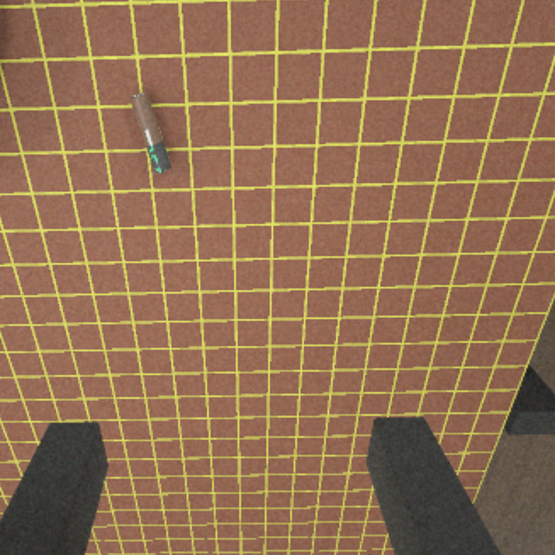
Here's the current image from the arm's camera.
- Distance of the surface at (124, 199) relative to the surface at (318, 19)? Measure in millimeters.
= 150
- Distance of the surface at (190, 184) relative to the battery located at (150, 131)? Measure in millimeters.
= 42
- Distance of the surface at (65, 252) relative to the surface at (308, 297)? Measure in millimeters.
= 171
